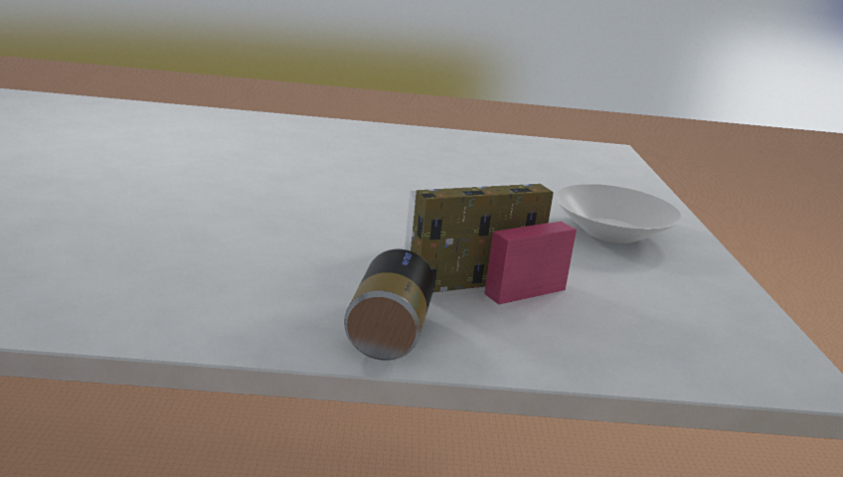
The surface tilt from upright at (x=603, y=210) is 52°.
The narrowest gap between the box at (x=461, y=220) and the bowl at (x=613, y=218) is 12 cm.
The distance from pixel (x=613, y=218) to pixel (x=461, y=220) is 38 cm.
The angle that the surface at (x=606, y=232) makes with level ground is 41°.
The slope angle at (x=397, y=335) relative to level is 90°.
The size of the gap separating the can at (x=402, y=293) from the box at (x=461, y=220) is 4 cm.
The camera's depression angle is 23°.
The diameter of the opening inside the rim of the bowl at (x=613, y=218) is 18 cm.
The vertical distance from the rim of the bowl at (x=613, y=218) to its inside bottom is 4 cm.
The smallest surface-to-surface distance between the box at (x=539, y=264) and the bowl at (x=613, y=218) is 12 cm.
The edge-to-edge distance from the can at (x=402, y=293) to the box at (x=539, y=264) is 9 cm.
